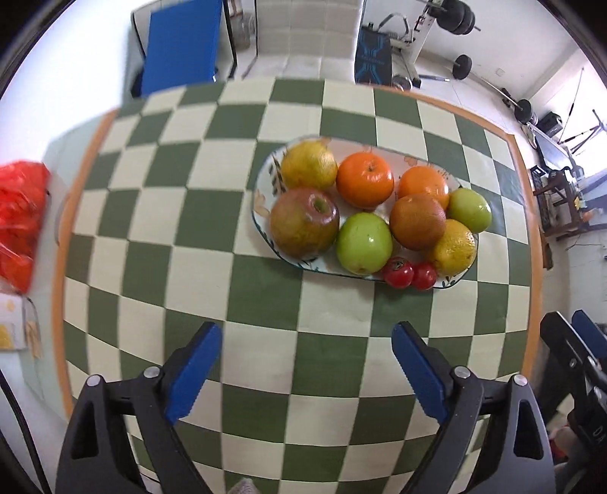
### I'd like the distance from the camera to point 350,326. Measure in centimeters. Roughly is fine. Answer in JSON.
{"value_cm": 24}

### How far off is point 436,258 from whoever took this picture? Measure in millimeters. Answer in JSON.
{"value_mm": 199}

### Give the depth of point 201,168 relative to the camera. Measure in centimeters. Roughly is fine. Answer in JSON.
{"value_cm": 26}

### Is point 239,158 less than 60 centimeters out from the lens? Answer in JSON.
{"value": true}

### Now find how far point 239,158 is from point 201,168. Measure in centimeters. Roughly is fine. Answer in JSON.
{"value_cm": 5}

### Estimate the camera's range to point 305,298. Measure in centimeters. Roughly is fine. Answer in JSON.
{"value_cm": 24}

